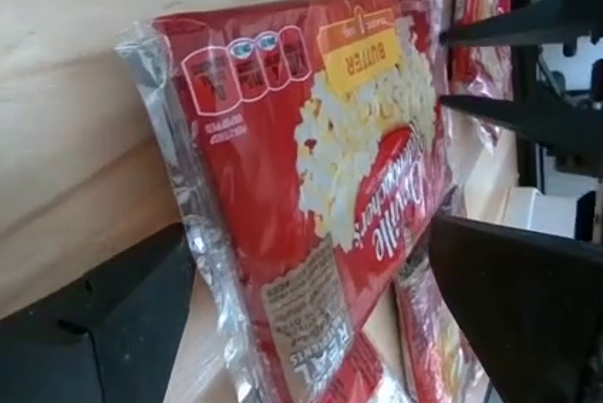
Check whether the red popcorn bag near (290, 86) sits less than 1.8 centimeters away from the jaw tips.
Nope
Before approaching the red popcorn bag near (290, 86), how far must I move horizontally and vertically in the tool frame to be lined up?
Left by 0.4 centimeters, up by 3.2 centimeters
